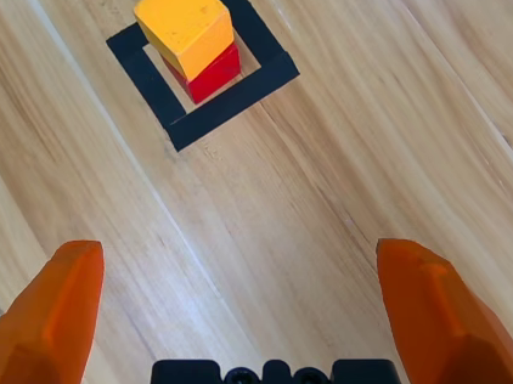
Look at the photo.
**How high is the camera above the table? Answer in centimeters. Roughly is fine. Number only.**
33

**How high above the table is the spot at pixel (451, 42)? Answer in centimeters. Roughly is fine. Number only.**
0

